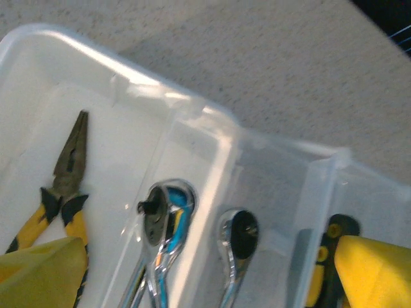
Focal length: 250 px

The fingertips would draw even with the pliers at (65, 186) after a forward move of 9 centimetres.
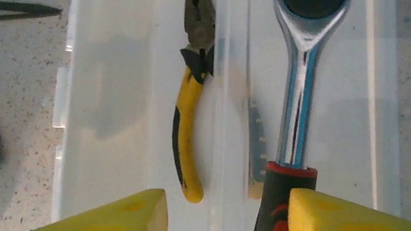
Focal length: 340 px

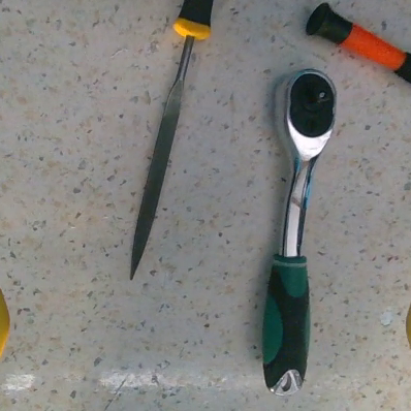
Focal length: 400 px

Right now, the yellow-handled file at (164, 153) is 10 centimetres from the gripper tips.
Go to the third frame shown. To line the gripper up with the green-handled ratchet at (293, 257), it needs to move 4 centimetres to the right.
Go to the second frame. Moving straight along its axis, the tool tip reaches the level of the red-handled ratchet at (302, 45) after 4 centimetres.
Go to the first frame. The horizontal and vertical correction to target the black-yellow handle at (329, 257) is 6 centimetres to the right and 4 centimetres down.
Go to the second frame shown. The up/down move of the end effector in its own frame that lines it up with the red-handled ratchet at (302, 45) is 3 centimetres up.
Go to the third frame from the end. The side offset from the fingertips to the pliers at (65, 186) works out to 11 centimetres to the left.
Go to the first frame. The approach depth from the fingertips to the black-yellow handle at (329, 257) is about 3 centimetres.
